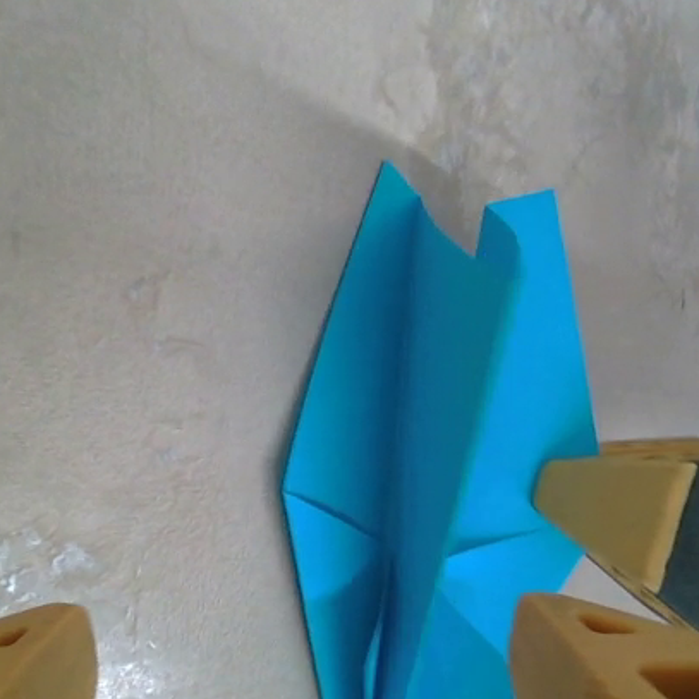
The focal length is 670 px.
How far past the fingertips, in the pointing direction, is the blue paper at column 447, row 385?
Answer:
Roughly 7.6cm ahead of the tips.
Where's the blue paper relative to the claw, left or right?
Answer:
Right, no doubt.
